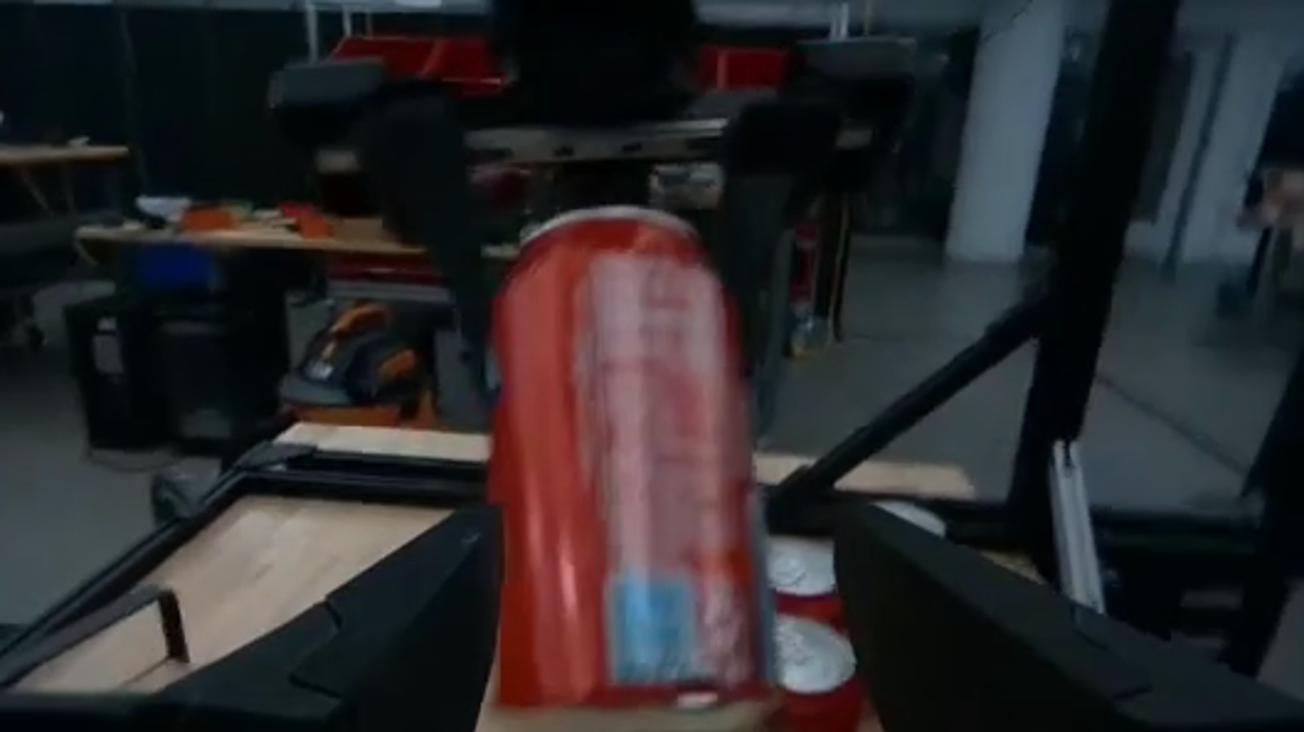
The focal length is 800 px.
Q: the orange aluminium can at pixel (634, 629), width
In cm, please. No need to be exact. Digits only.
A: 6
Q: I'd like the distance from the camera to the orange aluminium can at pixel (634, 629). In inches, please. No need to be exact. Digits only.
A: 6
